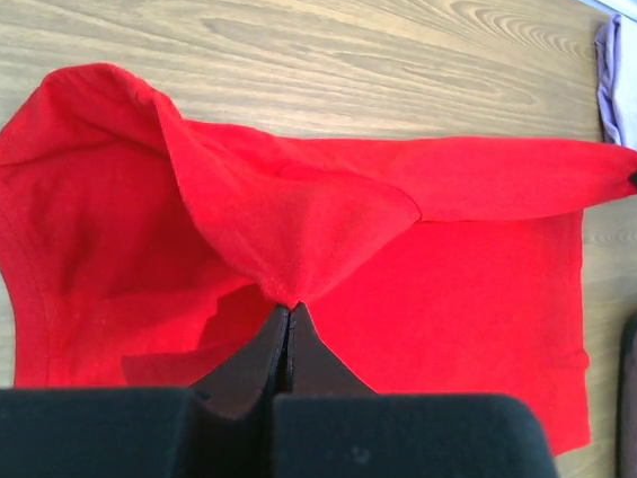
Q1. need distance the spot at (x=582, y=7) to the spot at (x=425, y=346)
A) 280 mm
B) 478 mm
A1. B

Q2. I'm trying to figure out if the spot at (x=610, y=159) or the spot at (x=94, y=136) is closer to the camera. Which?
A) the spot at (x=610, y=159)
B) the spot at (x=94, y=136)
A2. B

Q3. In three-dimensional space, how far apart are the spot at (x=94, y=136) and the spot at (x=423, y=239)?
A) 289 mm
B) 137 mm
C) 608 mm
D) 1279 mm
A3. A

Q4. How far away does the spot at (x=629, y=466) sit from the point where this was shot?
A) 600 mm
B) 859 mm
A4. A

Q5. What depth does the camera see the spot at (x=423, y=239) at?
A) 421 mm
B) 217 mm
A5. A

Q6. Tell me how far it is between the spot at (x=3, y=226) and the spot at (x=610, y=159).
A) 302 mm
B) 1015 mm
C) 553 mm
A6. C

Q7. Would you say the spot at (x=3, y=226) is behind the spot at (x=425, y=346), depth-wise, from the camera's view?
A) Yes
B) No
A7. B

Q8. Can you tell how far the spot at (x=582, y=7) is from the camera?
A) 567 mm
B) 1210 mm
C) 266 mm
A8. A

